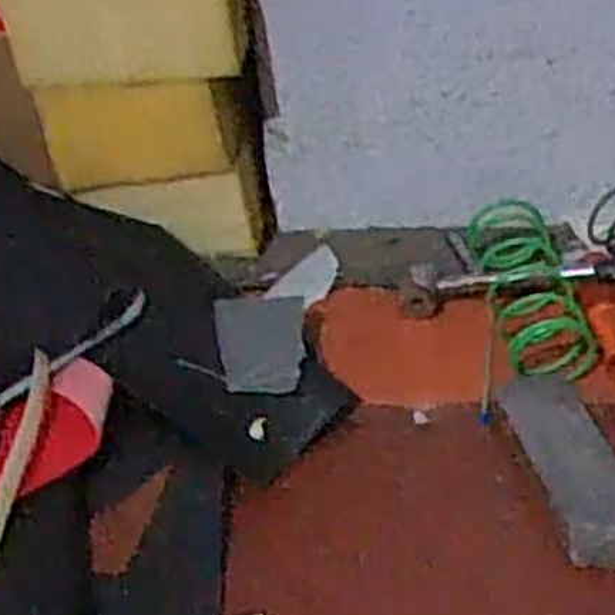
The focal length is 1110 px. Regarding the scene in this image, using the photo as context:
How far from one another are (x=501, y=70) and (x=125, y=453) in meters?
0.366

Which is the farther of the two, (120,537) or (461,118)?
(461,118)

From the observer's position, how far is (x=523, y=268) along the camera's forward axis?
0.755m

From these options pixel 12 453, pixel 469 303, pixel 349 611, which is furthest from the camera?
pixel 469 303

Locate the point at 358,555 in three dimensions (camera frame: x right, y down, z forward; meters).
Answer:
(0.028, 0.138, 0.615)

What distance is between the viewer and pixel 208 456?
2.173 ft

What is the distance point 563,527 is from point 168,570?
218 mm

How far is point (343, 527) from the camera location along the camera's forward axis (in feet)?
2.060

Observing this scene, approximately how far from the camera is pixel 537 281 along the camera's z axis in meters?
0.741

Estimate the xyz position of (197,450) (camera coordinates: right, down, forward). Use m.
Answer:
(-0.065, 0.085, 0.665)

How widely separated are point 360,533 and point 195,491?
9.9cm

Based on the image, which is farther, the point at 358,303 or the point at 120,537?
the point at 358,303

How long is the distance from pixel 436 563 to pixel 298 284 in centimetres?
27.6

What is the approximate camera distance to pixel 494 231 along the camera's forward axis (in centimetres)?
78.3

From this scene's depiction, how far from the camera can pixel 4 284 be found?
0.703 m

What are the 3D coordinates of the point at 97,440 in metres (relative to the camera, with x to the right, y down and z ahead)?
(-0.123, 0.079, 0.664)

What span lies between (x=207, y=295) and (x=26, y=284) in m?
0.113

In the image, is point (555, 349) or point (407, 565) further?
point (555, 349)

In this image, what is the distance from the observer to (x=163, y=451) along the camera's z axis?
2.174 feet

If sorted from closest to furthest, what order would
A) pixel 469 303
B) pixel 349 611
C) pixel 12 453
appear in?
pixel 349 611 → pixel 12 453 → pixel 469 303

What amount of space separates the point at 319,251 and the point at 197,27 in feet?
0.628

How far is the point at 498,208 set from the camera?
2.561ft

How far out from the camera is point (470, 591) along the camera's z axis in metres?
0.591
